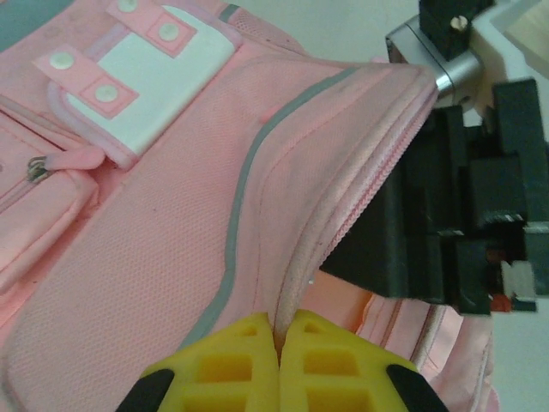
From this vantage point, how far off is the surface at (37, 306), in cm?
Approx. 15.3 cm.

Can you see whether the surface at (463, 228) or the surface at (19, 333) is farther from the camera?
The surface at (19, 333).

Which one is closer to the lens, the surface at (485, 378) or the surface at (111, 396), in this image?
The surface at (111, 396).

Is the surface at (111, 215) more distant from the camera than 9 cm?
Yes.

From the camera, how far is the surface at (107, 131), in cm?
Approx. 18.3 cm.

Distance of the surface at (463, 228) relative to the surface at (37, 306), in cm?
Approx. 17.8 cm.

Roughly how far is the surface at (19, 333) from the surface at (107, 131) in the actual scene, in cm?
Approx. 10.5 cm.

